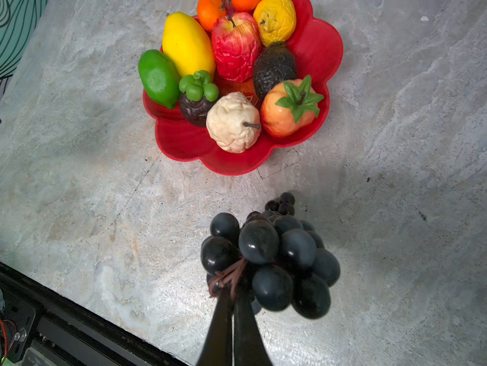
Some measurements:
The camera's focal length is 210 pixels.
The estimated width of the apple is 6cm.
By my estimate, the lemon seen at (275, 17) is 24cm from the camera.
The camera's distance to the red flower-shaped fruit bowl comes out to 28cm.
